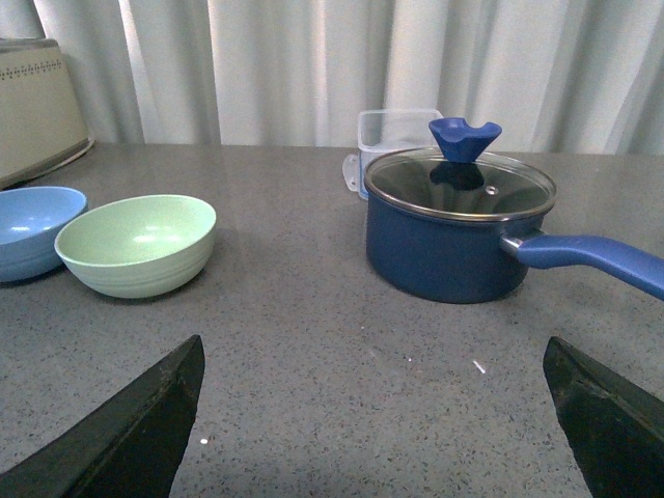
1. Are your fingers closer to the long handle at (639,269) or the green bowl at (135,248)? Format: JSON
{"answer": "long handle"}
